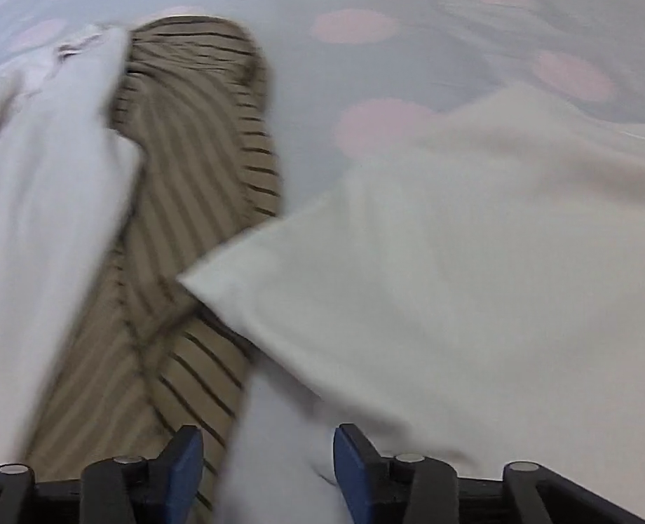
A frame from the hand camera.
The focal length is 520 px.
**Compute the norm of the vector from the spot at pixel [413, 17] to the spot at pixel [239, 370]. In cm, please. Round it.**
36 centimeters

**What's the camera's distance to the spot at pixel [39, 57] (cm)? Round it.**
41 centimeters

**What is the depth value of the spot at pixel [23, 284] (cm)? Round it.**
23 centimeters

